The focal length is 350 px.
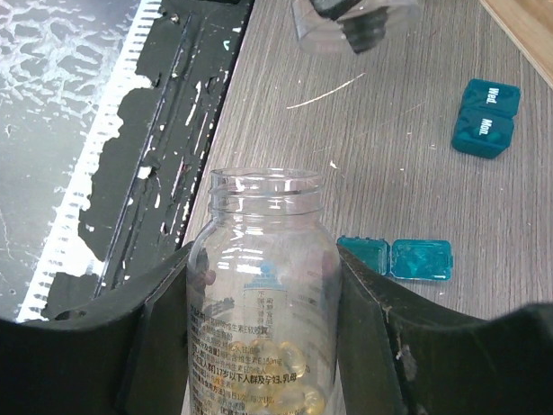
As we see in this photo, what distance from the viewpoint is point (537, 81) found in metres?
0.306

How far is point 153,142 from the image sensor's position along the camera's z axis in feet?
1.109

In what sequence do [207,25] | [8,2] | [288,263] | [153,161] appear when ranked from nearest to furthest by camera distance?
1. [288,263]
2. [153,161]
3. [207,25]
4. [8,2]

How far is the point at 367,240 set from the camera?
0.270 meters

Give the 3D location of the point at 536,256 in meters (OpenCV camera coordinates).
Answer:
(0.196, 0.037, 0.267)

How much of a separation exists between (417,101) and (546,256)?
0.160 meters

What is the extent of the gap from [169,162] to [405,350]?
0.993ft

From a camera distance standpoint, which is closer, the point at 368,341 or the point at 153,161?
the point at 368,341

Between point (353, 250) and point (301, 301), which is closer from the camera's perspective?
point (301, 301)

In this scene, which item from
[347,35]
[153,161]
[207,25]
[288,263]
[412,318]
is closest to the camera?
[412,318]

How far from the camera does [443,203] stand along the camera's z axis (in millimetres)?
287

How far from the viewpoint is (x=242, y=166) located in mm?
320

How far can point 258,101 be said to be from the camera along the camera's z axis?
1.106 feet

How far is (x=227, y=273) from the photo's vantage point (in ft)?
0.318

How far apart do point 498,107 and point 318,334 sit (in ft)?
0.875

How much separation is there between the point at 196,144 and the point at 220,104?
0.152 ft

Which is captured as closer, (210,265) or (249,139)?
(210,265)

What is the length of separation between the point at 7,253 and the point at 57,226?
0.177 ft

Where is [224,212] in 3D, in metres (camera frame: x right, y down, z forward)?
(-0.015, 0.001, 0.100)

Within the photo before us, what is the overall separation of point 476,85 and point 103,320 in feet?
1.043

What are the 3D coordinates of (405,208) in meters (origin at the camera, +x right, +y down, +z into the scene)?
(0.105, 0.001, 0.290)

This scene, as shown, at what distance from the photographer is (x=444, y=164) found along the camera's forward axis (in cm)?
29.6

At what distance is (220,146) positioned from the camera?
1.079 ft
